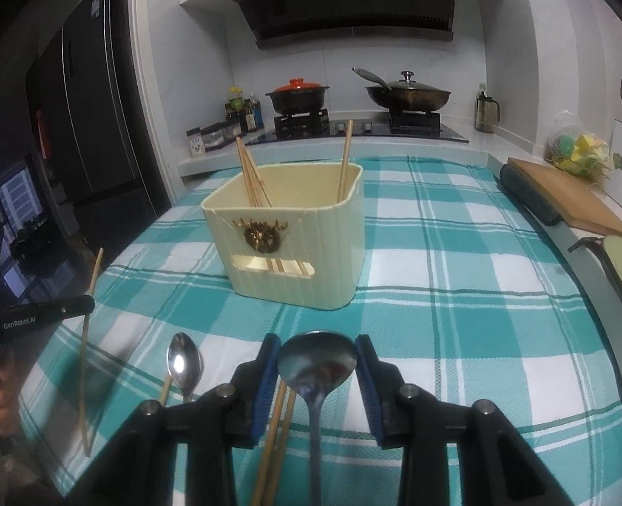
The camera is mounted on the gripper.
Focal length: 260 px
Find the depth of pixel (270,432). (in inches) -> Maybe 6.9 inches.
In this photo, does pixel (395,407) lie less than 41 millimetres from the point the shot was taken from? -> No.
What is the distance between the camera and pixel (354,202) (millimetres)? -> Its depth is about 247 millimetres.
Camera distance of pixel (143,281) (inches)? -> Depth: 14.9 inches.
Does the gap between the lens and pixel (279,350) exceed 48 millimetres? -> Yes.
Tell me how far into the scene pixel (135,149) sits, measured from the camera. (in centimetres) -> About 74.8 centimetres from the camera.
